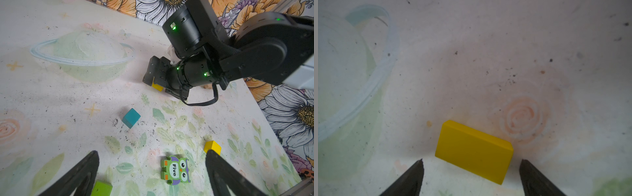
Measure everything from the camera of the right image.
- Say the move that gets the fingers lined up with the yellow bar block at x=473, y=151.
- Right by 0.002 m, up by 0.015 m
